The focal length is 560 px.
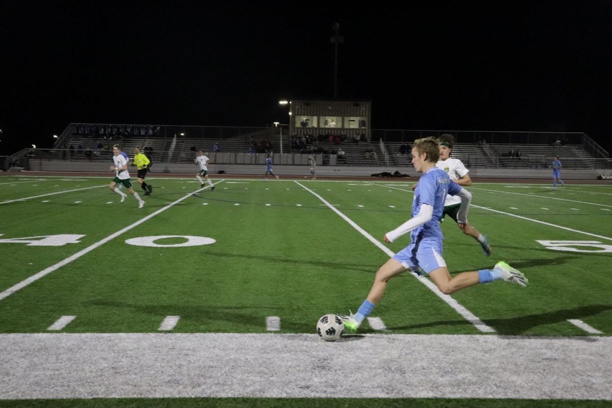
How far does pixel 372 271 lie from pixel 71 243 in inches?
204

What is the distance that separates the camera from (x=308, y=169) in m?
45.3

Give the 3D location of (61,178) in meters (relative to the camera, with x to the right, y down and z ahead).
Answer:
(-14.39, -1.52, 32.84)

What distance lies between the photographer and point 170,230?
37.0ft

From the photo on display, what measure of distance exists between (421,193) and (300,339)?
1.56m

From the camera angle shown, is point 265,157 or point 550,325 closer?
point 550,325

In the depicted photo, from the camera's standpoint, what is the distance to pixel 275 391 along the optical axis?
3.52 meters

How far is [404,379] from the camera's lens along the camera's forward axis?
3.76 m

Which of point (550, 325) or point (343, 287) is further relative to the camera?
point (343, 287)

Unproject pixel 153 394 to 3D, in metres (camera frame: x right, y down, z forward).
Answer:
(-0.95, 1.19, 3.46)

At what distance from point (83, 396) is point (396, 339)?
2443 millimetres

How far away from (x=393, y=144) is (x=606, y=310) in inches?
1780

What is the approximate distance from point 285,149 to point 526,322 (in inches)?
1788

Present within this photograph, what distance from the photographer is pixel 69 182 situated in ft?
93.2

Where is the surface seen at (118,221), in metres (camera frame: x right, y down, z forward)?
(-4.21, 0.40, 12.52)

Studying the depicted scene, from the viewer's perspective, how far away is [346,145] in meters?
51.0

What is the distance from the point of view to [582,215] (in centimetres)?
1556

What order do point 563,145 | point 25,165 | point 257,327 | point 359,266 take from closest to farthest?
point 257,327 → point 359,266 → point 25,165 → point 563,145

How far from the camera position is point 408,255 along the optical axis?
4.68m

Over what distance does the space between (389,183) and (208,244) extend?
25.0 meters

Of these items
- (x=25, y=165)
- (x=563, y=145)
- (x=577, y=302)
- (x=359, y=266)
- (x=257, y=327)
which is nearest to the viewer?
(x=257, y=327)

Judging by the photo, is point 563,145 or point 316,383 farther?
point 563,145

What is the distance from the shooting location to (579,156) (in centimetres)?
4875
